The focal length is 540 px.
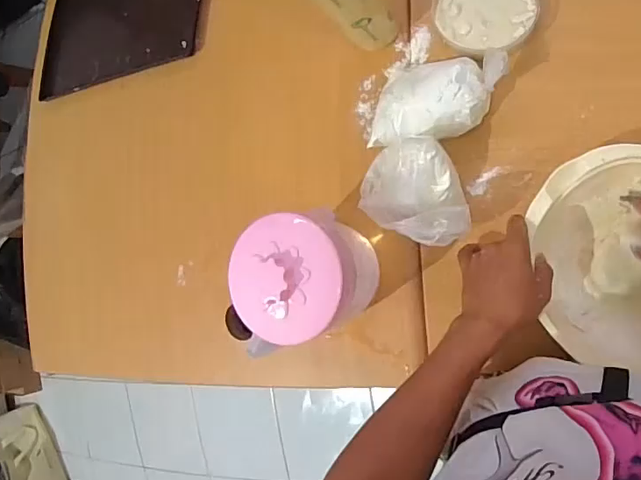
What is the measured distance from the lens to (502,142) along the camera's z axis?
0.568 metres

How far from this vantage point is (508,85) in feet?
1.851

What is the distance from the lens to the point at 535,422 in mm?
357

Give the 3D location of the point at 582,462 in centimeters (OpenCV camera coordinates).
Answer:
(16.0, 14.5, 29.4)

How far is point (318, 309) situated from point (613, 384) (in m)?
0.272

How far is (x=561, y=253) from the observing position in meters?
0.530

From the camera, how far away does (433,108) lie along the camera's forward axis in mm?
544

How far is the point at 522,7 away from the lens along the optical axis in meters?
0.531

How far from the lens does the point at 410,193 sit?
53.4 cm

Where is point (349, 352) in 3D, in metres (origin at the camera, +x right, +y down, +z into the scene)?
(0.031, 0.131, 0.627)

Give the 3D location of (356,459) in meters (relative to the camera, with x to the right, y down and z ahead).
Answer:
(0.020, 0.168, 0.394)

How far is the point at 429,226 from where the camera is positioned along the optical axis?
51.4 centimetres

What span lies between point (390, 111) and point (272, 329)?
0.840 ft

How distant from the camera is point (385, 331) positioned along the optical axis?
0.607m
